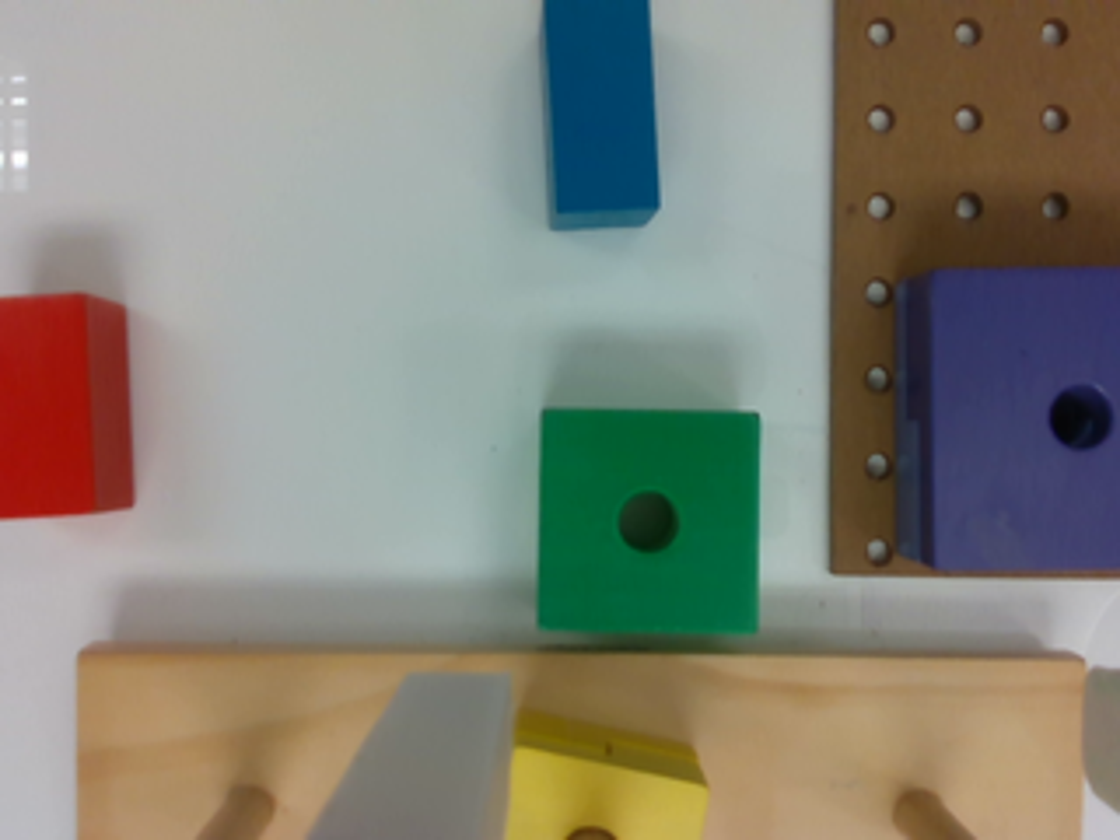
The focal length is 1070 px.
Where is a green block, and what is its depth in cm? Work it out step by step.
Location: (649, 491)
Opposite edges: (649, 411), (649, 631)
Size in the image = 631 - 411 = 220 px
True size ~ 5.9 cm
Depth = focal length * true size / size in the image = 1070 * 5.9 / 220 = 28.7 cm
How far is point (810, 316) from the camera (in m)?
0.318
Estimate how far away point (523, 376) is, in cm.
31.8
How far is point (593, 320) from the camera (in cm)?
31.8
